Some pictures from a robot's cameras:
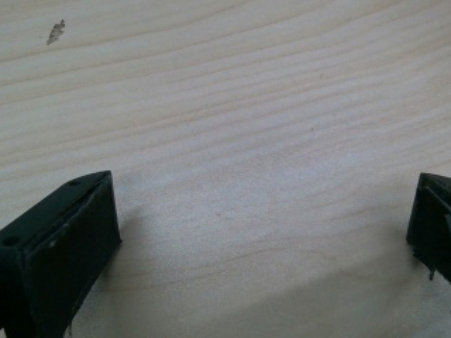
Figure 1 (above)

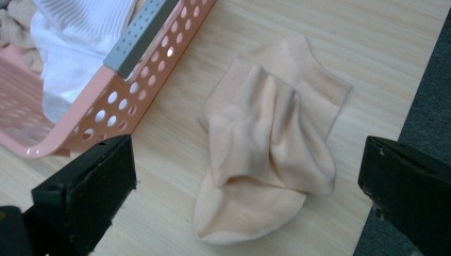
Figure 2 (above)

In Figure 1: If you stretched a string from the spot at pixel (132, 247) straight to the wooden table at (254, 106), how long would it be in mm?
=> about 77 mm
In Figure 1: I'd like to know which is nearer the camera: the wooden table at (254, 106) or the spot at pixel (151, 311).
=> the spot at pixel (151, 311)
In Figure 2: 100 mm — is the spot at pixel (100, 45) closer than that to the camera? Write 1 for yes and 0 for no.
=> 0
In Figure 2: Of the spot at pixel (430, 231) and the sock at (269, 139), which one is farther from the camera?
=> the sock at (269, 139)
